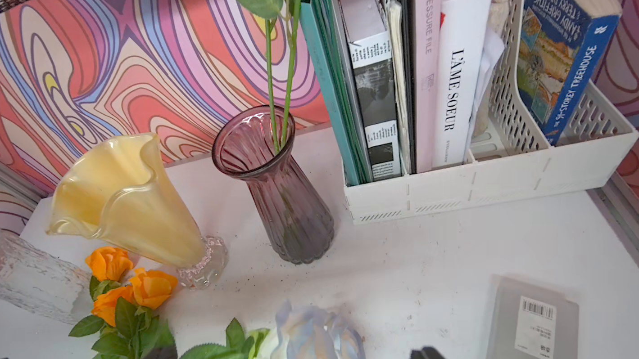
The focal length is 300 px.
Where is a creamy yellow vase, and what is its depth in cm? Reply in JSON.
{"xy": [116, 201], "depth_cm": 32.1}
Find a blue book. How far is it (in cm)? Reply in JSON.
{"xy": [572, 12], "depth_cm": 31.9}
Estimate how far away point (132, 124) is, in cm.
67.5
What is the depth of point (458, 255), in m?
0.409
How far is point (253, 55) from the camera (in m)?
0.567
